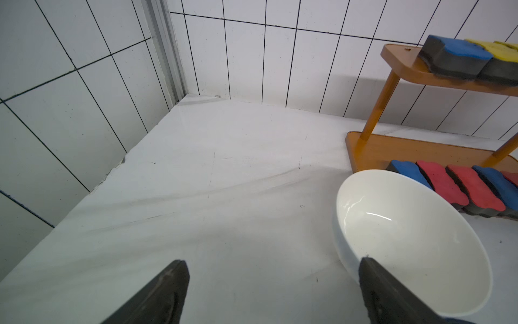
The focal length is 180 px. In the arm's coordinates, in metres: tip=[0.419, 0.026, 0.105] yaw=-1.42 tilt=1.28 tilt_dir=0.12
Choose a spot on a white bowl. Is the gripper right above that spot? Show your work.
White bowl: pixel (394, 222)
Going straight down, the gripper lands at: (258, 305)
Error right in the image ≈ 0.143 m
Error up in the image ≈ 0.066 m
Image right, in the arm's axes = (cos(yaw), sin(yaw)) = (cos(-1.42), sin(-1.42)) = (0.150, -0.989)
Image up, in the arm's axes = (-sin(yaw), cos(yaw)) = (0.989, 0.150)
Move = error right × image right + error up × image up = 0.143 × (0.150, -0.989) + 0.066 × (0.989, 0.150) = (0.087, -0.132) m
Goal = tip + move = (0.419, 0.026) + (0.087, -0.132) = (0.506, -0.106) m
Distance to move = √(0.087² + (-0.132)²) = 0.158 m
Lined up (within 0.02 m)? 0.158 ≥ 0.02, so no
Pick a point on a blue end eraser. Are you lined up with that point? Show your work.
Blue end eraser: pixel (405, 168)
Going straight down, the gripper lands at: (258, 305)
Error right in the image ≈ 0.196 m
Error up in the image ≈ 0.142 m
Image right, in the arm's axes = (cos(yaw), sin(yaw)) = (cos(-1.42), sin(-1.42)) = (0.150, -0.989)
Image up, in the arm's axes = (-sin(yaw), cos(yaw)) = (0.989, 0.150)
Move = error right × image right + error up × image up = 0.196 × (0.150, -0.989) + 0.142 × (0.989, 0.150) = (0.170, -0.173) m
Goal = tip + move = (0.419, 0.026) + (0.170, -0.173) = (0.589, -0.147) m
Distance to move = √(0.170² + (-0.173)²) = 0.243 m
Lined up (within 0.02 m)? 0.243 ≥ 0.02, so no
